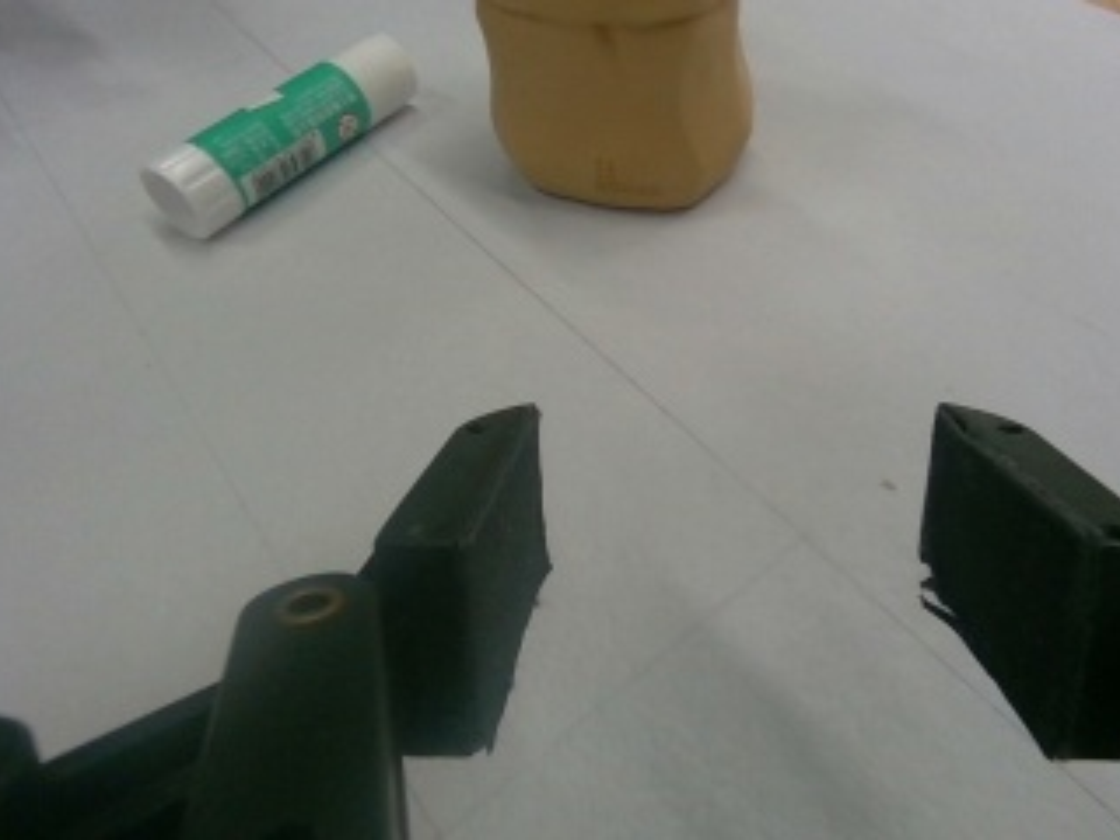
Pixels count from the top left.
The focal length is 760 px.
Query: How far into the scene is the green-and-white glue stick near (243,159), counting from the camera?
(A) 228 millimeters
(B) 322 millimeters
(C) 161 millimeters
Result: A
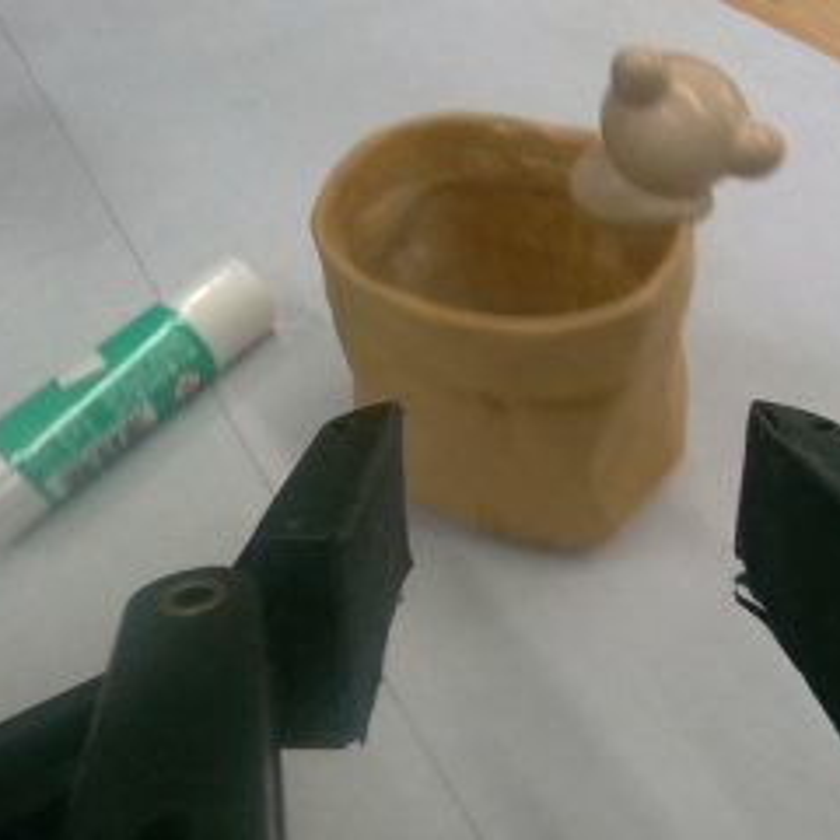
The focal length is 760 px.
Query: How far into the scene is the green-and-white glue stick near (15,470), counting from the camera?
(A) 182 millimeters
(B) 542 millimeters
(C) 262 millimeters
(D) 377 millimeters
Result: A
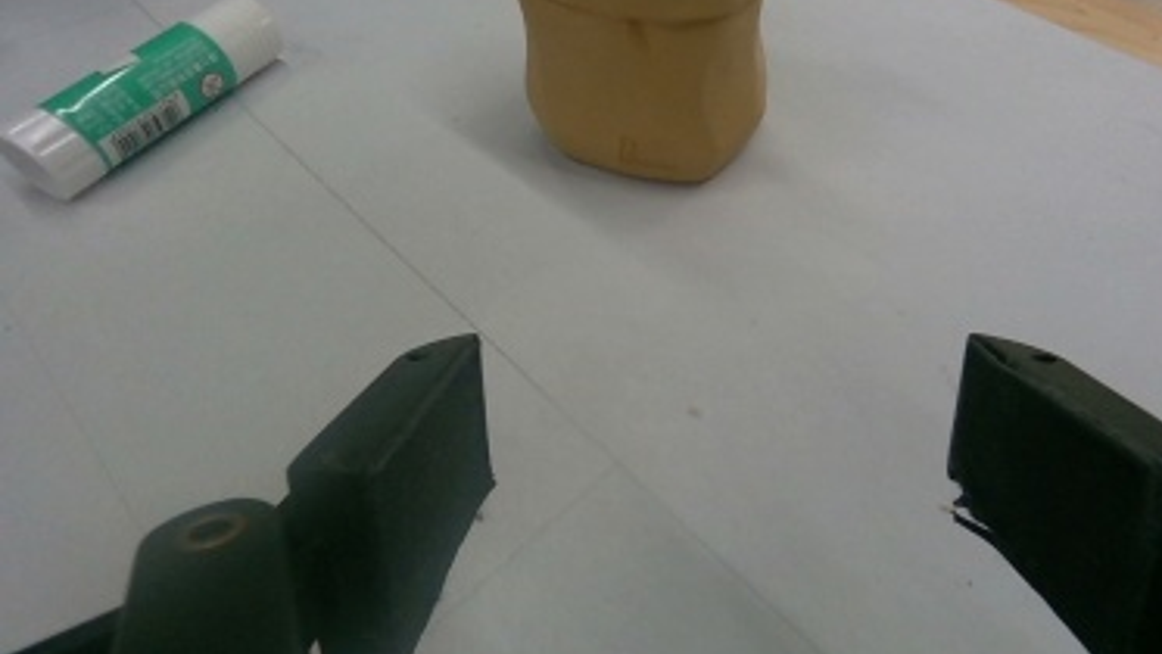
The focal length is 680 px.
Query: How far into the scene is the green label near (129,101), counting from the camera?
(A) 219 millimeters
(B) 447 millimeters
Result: A
